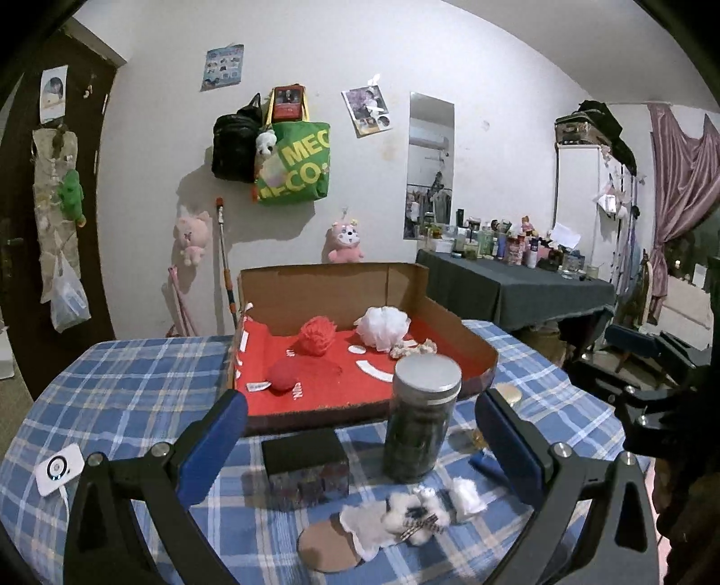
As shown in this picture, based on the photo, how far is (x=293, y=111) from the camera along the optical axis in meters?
0.977

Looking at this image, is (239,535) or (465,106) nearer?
(239,535)

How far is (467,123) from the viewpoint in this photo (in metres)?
1.288

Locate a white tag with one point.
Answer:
(58, 468)

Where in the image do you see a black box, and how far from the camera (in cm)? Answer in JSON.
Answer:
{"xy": [306, 468], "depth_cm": 18.8}

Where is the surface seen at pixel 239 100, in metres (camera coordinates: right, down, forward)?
(-0.597, -1.041, 0.959)

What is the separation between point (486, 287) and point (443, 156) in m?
0.874

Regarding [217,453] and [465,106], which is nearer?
[217,453]

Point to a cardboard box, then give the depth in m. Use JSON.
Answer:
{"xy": [333, 288], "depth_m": 0.523}

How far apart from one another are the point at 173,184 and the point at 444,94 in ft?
5.139

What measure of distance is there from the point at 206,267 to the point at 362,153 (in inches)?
38.53

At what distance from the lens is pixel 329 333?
18.54 inches

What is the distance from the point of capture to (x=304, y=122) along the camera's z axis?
0.961m

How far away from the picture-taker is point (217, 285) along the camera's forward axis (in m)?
1.272

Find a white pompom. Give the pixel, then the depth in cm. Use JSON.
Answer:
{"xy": [382, 322], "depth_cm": 48.2}

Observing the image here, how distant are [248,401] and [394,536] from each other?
229mm

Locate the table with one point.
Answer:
(112, 396)

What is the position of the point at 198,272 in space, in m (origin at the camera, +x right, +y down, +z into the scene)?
(-0.820, -0.203, 1.217)

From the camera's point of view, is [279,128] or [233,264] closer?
[279,128]

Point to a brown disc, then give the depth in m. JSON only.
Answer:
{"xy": [328, 547], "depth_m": 0.163}

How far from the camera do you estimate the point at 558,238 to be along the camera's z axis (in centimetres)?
146.6

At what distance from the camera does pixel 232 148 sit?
0.904 metres

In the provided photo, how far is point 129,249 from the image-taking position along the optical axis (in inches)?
41.72
